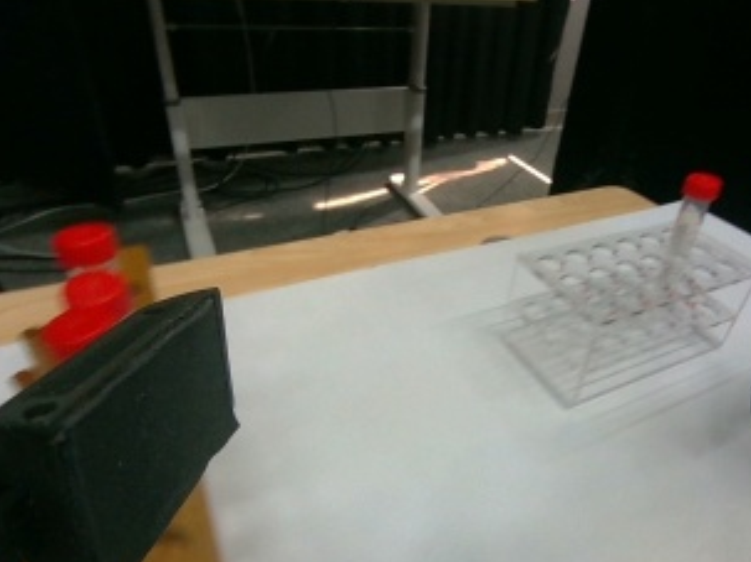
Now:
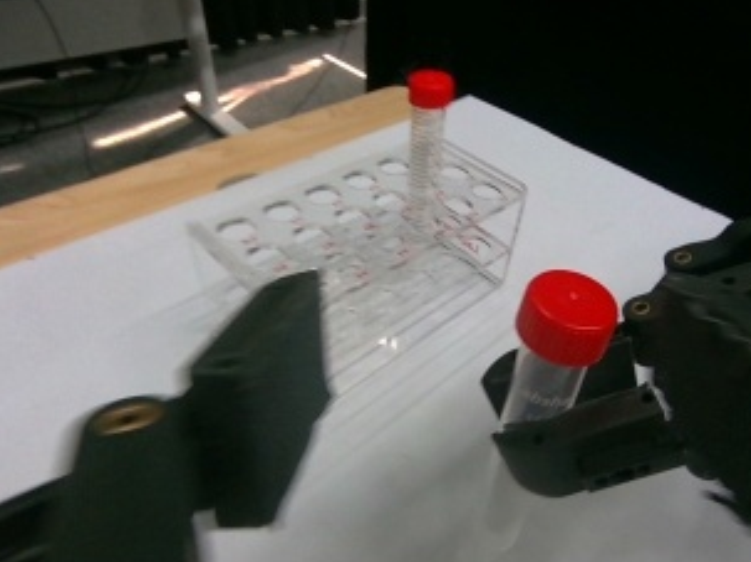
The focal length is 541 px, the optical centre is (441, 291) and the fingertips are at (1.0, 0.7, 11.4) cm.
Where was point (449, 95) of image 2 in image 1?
[715, 192]
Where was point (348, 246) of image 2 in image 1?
[629, 285]
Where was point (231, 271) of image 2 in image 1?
[551, 287]
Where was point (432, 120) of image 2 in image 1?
[697, 208]
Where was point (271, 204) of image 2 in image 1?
[570, 250]
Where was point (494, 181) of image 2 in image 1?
[731, 261]
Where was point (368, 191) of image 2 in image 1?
[636, 253]
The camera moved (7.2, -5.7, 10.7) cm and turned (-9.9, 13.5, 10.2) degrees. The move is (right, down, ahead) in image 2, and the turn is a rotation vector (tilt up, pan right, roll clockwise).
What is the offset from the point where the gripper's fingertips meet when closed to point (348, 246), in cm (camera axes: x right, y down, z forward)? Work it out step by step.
In image 1: (629, 285)
Lens distortion: small
Corrected for the turn = (629, 285) rotated by (9.9, -13.5, -10.2) degrees = (485, 172)
Parallax in x = 485 - 348 = 137 px
Pixels from centre = 485 - 441 = 44 px
Depth = (focal length * move right - pixels from centre * move ahead) / parallax = (541 * 7.2 - 44 * 10.7) / 137 = (3895.2 - 470.8) / 137 = 3424.4 / 137 = 25.0 cm
Right of the camera = (x - centre x) * depth / focal length = (348 - 441) * 25.0 / 541 = -4.3 cm
Down from the camera = (y - centre y) * depth / focal length = (246 - 291) * 25.0 / 541 = -2.1 cm
From the fingertips = (right, down, depth) - fingertips = (-4.3, -2.1, 25.0) - (1.0, 0.7, 11.4) = (-5.3, -2.8, 13.6) cm
Is that point where the fingertips would close? no
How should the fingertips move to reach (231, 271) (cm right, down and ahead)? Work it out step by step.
In image 1: (551, 287)
Lens distortion: small
Corrected for the turn = (551, 287) rotated by (9.9, -13.5, -10.2) degrees = (412, 185)
Parallax in x = 412 - 231 = 181 px
Pixels from centre = 412 - 441 = -29 px
Depth = (focal length * move right - pixels from centre * move ahead) / parallax = (541 * 7.2 - (-29) * 10.7) / 181 = (3895.2 - (-310.3)) / 181 = 4205.5 / 181 = 23.2 cm
Right of the camera = (x - centre x) * depth / focal length = (231 - 441) * 23.2 / 541 = -9.0 cm
Down from the camera = (y - centre y) * depth / focal length = (271 - 291) * 23.2 / 541 = -0.9 cm
From the fingertips = (right, down, depth) - fingertips = (-9.0, -0.9, 23.2) - (1.0, 0.7, 11.4) = (-10.0, -1.6, 11.8) cm
Is that point where the fingertips would close? no
